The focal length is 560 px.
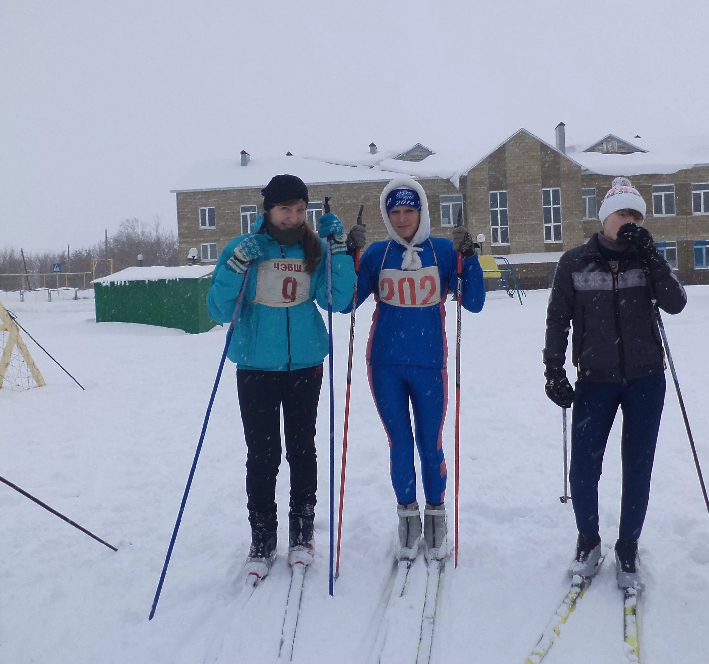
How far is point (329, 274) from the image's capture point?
272cm

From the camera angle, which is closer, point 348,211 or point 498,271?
point 498,271

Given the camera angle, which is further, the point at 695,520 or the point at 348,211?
the point at 348,211

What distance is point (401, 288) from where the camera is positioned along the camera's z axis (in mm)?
2805

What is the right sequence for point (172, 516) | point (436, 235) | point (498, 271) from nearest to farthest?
point (172, 516)
point (498, 271)
point (436, 235)

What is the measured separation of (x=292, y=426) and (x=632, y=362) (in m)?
1.57

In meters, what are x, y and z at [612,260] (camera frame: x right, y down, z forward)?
(1.13, -0.32, 2.47)

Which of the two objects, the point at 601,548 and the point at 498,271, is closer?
the point at 601,548

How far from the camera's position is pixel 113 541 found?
3.07 metres

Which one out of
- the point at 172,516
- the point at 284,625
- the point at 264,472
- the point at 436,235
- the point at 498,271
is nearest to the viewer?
the point at 284,625

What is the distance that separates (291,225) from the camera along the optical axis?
108 inches

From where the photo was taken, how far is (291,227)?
2754mm

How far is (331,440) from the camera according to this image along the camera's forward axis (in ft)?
8.57

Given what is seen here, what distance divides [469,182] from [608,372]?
92.4 feet

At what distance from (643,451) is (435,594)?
110cm

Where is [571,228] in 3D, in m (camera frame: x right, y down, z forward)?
(11.21, -5.32, 28.92)

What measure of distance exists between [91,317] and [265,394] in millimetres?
19272

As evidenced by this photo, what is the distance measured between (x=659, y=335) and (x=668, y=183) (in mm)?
31519

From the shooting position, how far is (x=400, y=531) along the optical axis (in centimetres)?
281

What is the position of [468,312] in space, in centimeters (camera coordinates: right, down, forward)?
(329, -56, 1614)

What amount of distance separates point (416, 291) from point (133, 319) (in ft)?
46.5

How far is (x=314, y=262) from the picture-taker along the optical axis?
2.76m

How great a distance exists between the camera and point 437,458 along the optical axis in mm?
2795
